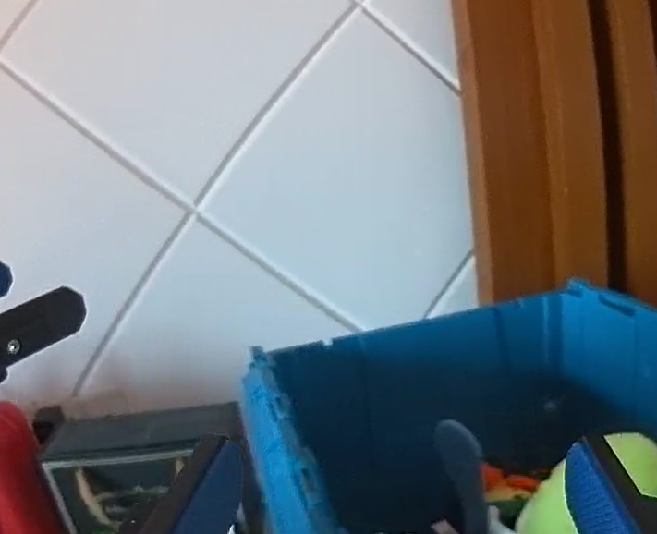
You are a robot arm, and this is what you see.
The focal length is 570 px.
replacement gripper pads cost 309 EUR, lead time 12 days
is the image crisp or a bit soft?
a bit soft

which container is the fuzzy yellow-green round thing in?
in the blue crate

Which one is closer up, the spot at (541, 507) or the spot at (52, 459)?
spot at (541, 507)

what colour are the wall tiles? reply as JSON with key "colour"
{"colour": "white"}

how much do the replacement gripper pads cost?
The replacement gripper pads cost 309 EUR.

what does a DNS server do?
It translates domain names into IP addresses.

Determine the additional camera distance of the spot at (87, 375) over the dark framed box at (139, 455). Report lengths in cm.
19.7

